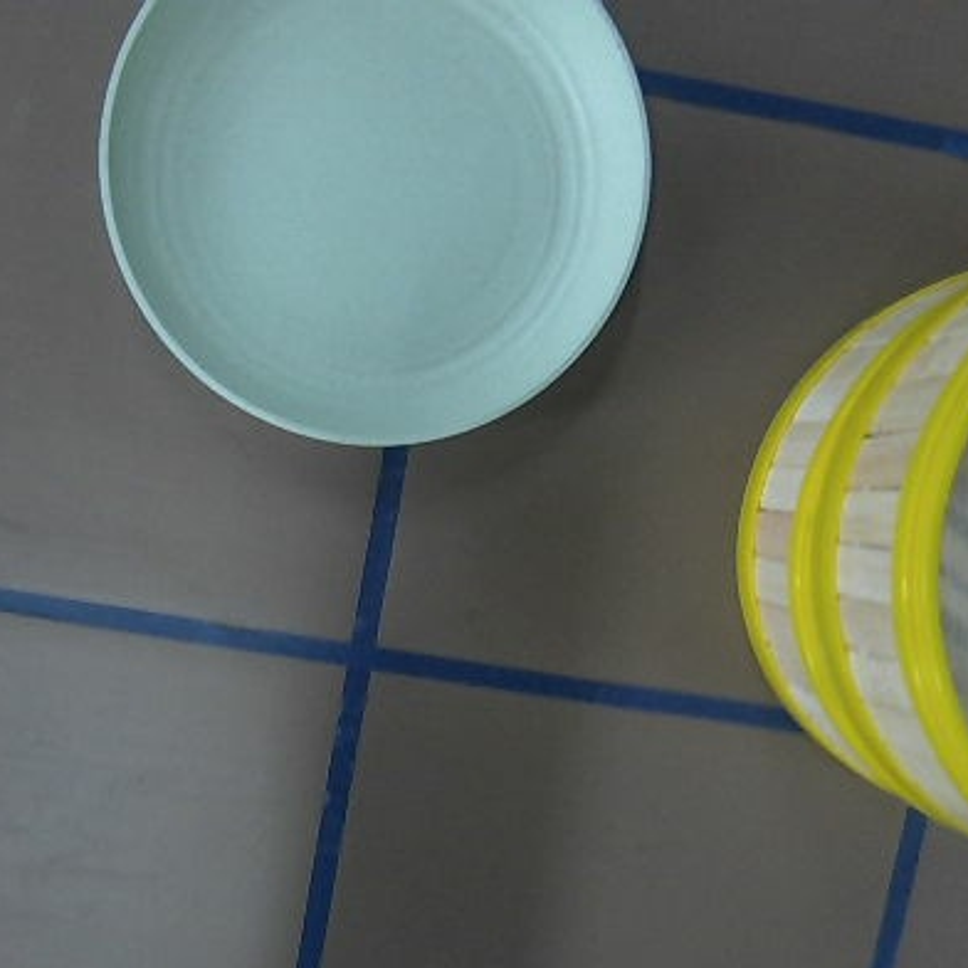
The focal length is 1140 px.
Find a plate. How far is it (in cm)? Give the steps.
Pixel: (374, 208)
Opposite edges: (107, 222), (643, 222)
Size in pixels = 643 - 107 = 536 px
Physical size ~ 19.4 cm
Distance = focal length * physical size / size in pixels = 1140 * 19.4 / 536 = 41.3 cm
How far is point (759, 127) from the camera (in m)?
0.441
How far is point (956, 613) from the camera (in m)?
0.372
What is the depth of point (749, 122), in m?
0.440
